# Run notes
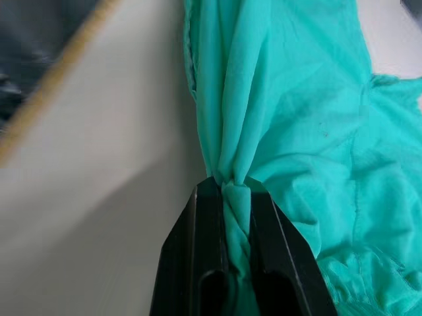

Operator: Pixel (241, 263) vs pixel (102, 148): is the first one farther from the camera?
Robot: No.
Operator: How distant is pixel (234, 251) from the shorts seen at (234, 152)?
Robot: ~3.1 centimetres.
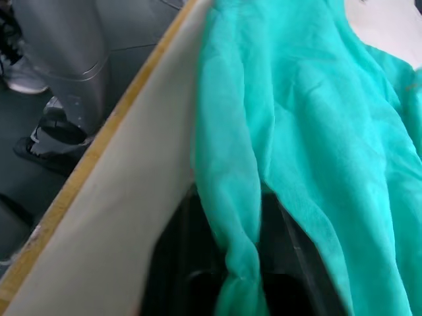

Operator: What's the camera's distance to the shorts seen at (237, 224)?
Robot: ~6.0 centimetres.
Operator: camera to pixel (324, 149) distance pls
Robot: ~10.9 centimetres.
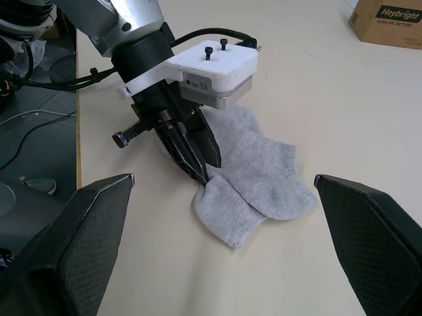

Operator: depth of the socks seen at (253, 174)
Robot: ~24.8 centimetres.
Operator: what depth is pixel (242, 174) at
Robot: ~24.8 centimetres.
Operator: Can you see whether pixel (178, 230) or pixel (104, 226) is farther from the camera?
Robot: Pixel (178, 230).
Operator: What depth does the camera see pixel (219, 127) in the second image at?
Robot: ~7.8 centimetres.
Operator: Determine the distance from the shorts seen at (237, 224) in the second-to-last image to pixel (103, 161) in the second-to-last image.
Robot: ~6.8 centimetres.
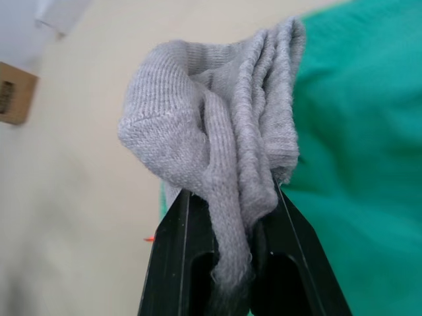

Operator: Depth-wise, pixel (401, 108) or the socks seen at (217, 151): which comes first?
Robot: The socks seen at (217, 151).
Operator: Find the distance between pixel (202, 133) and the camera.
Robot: ~6.8 centimetres.
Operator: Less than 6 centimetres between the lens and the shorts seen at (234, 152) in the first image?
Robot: No.
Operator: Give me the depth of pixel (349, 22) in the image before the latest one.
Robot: ~56.3 centimetres.
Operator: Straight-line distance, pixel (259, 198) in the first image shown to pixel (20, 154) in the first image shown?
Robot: ~8.6 centimetres.
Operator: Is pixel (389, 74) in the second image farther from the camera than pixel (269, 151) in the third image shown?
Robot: No.
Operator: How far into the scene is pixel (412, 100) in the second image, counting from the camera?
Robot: ~18.8 centimetres.
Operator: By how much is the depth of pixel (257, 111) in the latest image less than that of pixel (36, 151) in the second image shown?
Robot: 62.6 centimetres.
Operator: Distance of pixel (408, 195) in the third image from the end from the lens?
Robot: ~12.6 centimetres.
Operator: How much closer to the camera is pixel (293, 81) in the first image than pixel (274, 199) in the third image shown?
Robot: 9.2 centimetres.
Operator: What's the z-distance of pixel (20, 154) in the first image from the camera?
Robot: ~9.2 centimetres.
